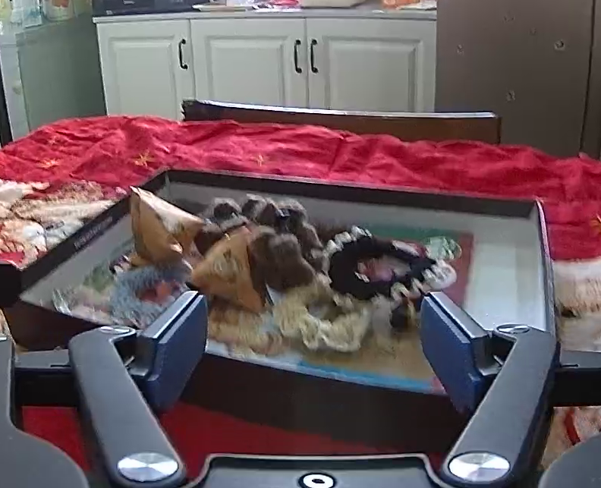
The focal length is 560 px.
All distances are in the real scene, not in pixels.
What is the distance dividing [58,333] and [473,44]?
125.2 cm

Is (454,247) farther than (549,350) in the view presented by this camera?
Yes

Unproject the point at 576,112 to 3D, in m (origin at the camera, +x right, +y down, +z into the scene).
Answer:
(0.690, -0.312, 1.266)

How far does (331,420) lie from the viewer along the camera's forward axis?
262mm

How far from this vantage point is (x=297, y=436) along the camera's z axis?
0.895 feet

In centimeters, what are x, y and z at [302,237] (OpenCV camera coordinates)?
(0.1, -0.4, 36.8)

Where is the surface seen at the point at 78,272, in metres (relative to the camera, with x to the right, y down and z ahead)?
(-0.161, 0.024, 0.391)

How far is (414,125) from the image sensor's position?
702 millimetres

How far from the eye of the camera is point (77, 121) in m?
0.75

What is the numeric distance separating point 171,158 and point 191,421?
375 millimetres

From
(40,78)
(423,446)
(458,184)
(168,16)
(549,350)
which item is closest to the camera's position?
(549,350)

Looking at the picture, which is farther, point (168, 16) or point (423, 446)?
point (168, 16)

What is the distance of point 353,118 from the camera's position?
74.2 cm

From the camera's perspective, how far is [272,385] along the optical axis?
0.26 meters

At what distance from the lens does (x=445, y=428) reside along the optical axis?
0.792ft

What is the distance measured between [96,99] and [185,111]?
171.9cm

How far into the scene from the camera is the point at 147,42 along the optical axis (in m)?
2.00

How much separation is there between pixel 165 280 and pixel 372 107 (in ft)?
5.13

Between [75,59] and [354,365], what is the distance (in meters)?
2.27

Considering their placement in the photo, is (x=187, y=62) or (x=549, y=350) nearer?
(x=549, y=350)

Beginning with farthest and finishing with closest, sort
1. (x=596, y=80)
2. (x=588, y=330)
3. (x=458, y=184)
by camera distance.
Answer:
(x=596, y=80) → (x=458, y=184) → (x=588, y=330)

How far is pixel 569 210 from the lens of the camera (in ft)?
1.49

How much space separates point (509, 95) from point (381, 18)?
56.9 centimetres
